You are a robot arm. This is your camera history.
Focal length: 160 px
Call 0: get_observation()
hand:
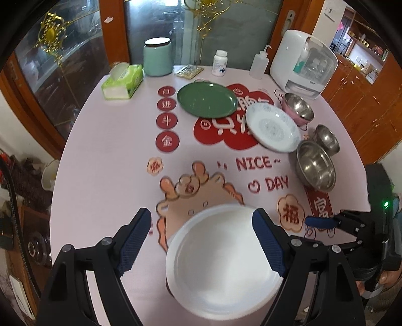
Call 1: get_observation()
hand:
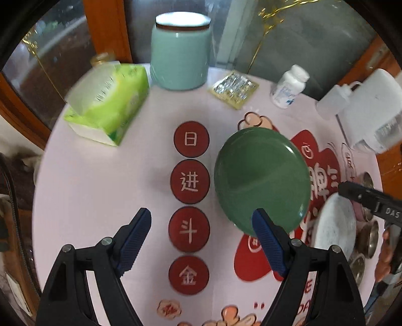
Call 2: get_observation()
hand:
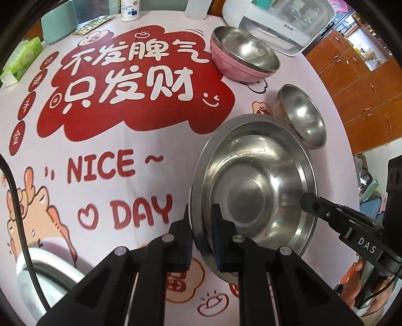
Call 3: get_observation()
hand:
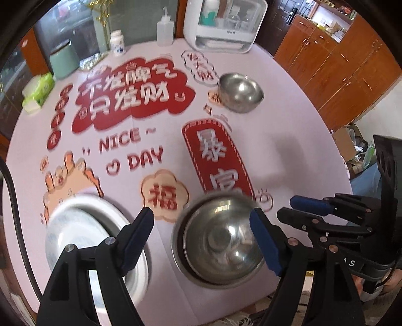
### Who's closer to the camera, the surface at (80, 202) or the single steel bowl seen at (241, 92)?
surface at (80, 202)

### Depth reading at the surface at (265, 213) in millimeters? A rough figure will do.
276

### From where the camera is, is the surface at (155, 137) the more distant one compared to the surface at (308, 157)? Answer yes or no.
No

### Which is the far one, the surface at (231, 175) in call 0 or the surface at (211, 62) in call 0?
surface at (211, 62) in call 0

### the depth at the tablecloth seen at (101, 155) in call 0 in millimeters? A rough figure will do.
315

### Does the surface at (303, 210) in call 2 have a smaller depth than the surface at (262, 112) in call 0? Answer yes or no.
Yes

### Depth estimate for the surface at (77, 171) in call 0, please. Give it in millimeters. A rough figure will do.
289

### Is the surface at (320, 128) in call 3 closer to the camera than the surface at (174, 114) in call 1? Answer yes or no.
No

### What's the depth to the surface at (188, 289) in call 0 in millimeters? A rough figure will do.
201

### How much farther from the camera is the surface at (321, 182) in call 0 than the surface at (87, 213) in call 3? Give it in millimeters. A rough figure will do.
144

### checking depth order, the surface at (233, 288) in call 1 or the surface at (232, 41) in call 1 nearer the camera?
surface at (233, 288) in call 1

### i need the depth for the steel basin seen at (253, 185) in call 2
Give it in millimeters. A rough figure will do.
164

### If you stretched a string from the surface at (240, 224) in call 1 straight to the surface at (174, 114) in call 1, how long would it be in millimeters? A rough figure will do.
199

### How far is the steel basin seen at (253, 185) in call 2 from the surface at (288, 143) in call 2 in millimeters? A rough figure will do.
61

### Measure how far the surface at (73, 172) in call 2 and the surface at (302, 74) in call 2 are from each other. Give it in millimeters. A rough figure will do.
593

